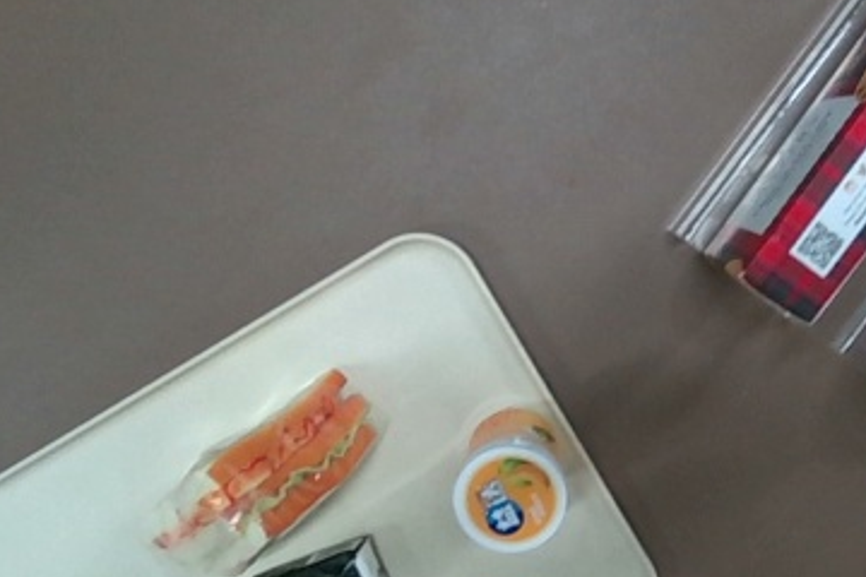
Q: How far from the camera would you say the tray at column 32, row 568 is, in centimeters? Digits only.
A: 54.5
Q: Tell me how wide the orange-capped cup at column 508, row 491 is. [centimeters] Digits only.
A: 5.2
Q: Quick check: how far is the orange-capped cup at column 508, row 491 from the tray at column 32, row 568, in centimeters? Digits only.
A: 30.8
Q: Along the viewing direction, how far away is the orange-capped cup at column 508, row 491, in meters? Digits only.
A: 0.445
